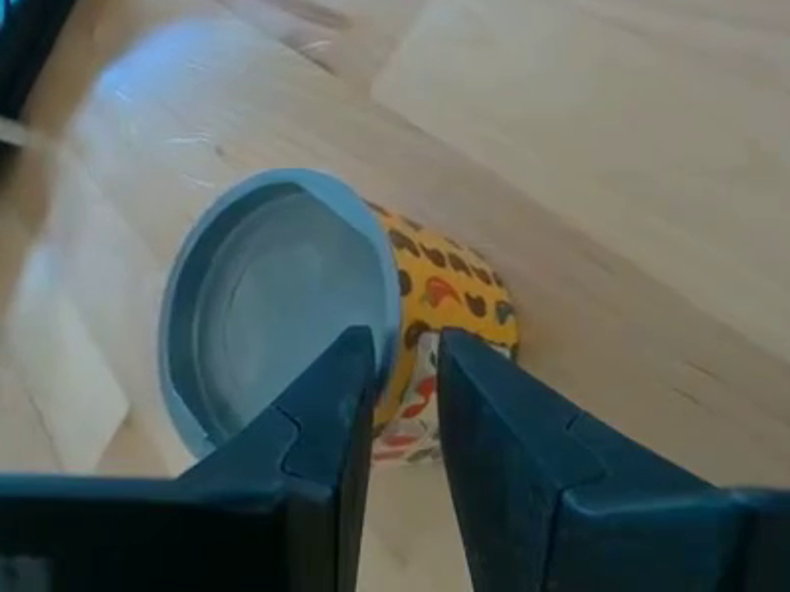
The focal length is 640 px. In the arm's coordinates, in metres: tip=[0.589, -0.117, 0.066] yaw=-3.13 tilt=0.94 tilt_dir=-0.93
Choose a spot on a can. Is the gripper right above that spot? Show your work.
Can: pixel (303, 264)
Spot straight below the gripper: (402, 353)
Gap right in the image: about -0.025 m
Gap up in the image: about 0.021 m
Image right, in the arm's axes = (cos(yaw), sin(yaw)) = (cos(-3.13), sin(-3.13)) = (-1.000, -0.012)
Image up, in the arm's axes = (-sin(yaw), cos(yaw)) = (0.012, -1.000)
Move = gap right * image right + gap up * image up = -0.025 * (-1.000, -0.012) + 0.021 * (0.012, -1.000) = (0.025, -0.021) m
Target = tip + move = (0.589, -0.117) + (0.025, -0.021) = (0.614, -0.138) m
Distance to move = sqrt(0.025^2 + (-0.021)^2) = 0.033 m
Lined up (within 0.02 m)? 0.033 >= 0.02, so no
